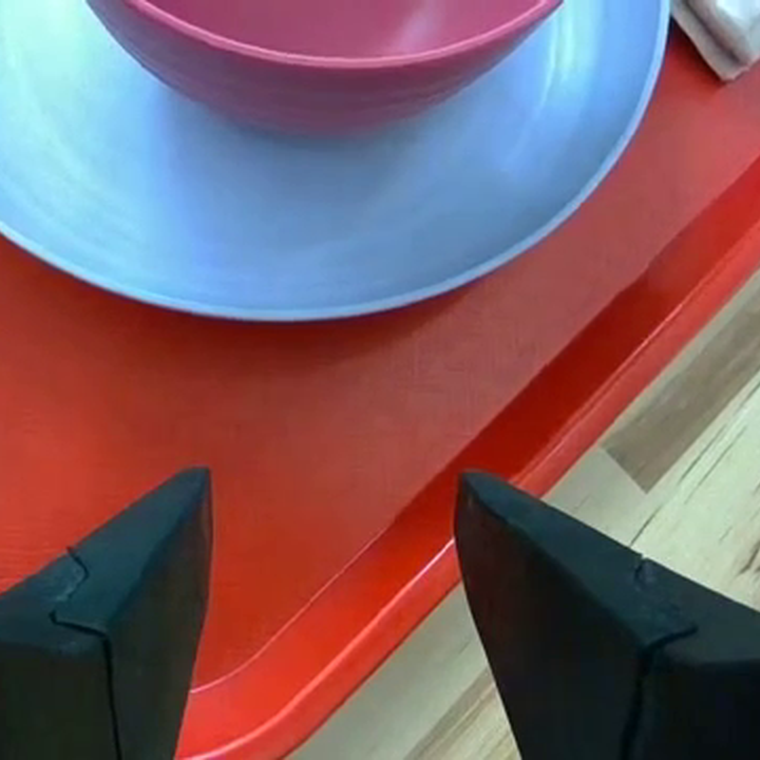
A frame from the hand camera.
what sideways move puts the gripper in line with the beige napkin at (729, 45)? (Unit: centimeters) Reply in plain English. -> To line the gripper up with the beige napkin at (729, 45), it needs to move 14.7 centimeters to the right.
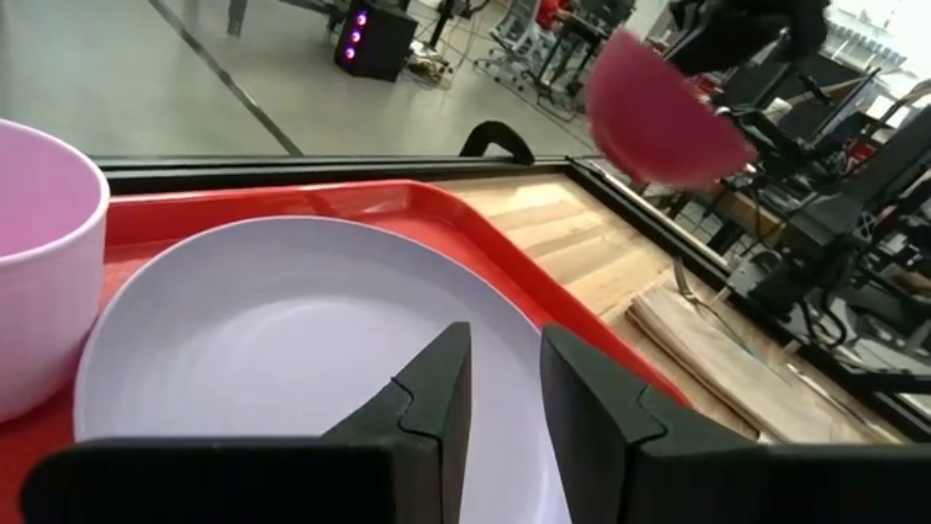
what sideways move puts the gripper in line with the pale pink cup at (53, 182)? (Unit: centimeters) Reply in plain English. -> To line the gripper up with the pale pink cup at (53, 182), it needs to move 17.3 centimeters to the left.
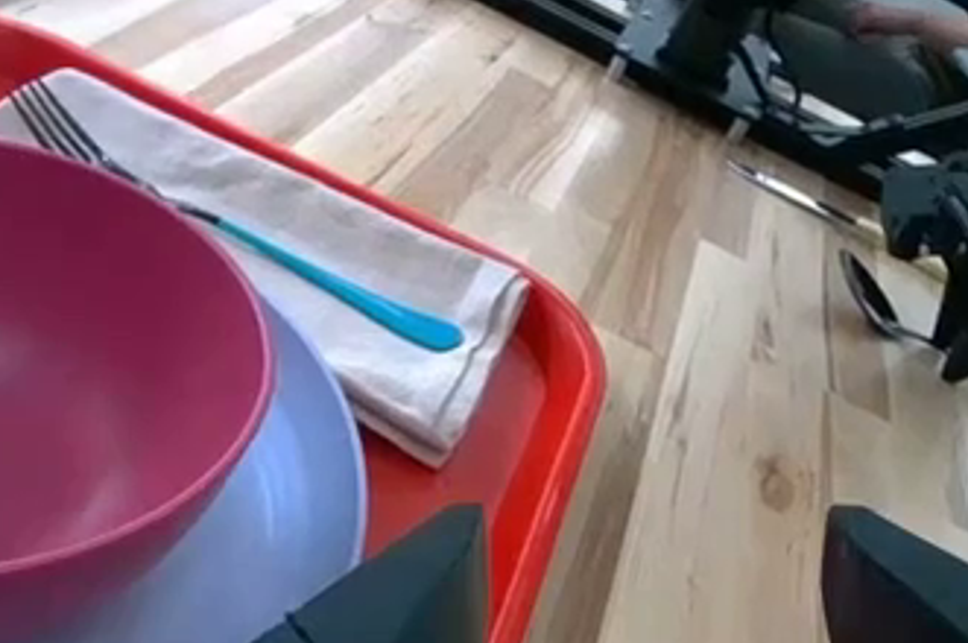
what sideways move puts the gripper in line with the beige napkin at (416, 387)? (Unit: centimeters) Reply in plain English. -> To line the gripper up with the beige napkin at (416, 387), it needs to move 7.6 centimeters to the left.
